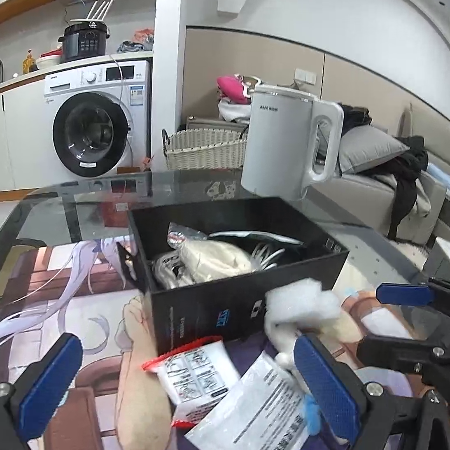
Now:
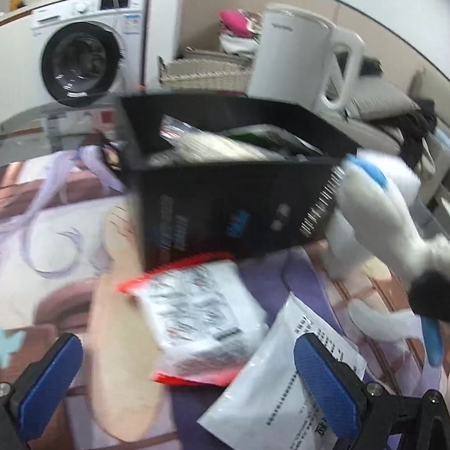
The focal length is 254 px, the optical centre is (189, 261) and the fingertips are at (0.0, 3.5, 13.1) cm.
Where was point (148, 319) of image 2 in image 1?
[166, 388]
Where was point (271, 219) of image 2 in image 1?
[251, 312]
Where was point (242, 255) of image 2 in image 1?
[229, 338]
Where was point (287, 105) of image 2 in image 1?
[270, 199]
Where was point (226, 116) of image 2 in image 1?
[218, 218]
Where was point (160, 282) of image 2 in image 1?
[172, 362]
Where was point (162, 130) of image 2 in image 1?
[166, 237]
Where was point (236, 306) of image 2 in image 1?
[224, 373]
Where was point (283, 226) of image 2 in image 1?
[261, 314]
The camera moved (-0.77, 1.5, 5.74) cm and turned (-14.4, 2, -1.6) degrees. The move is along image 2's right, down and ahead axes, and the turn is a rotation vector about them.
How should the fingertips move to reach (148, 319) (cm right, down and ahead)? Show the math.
Match in image 1: (166, 388)
Lens distortion: too large to triangulate
Depth: about 10.8 cm
Right of the camera = (x - centre x) * depth / focal length = (148 - 189) * 10.8 / 254 = -1.7 cm
Down from the camera = (y - centre y) * depth / focal length = (319 - 261) * 10.8 / 254 = 2.5 cm
From the fingertips = (right, down, depth) - fingertips = (-1.7, 2.5, 10.8) - (0.0, 3.5, 13.1) = (-1.7, -1.0, -2.3) cm
Between the fingers? maybe
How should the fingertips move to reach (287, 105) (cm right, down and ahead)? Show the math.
Match in image 1: (270, 199)
Lens distortion: too large to triangulate
Depth: about 19.8 cm
Right of the camera: about 9.6 cm
Down from the camera: about -15.1 cm
From the fingertips = (right, down, depth) - fingertips = (9.6, -15.1, 19.8) - (0.0, 3.5, 13.1) = (9.6, -18.6, 6.7) cm
Between the fingers? no
